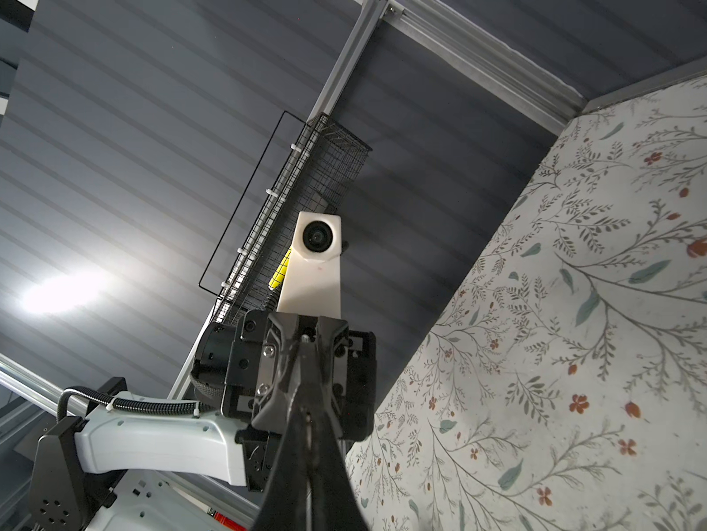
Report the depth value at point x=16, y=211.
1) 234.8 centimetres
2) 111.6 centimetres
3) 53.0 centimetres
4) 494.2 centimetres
3
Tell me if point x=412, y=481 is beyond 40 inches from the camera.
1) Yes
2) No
2
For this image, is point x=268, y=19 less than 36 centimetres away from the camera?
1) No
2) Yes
1
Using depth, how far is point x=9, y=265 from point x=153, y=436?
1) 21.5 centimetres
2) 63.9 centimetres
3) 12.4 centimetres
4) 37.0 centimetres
2
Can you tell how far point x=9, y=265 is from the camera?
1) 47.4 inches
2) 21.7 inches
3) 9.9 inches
2
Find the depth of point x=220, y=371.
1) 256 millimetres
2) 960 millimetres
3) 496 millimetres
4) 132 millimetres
1
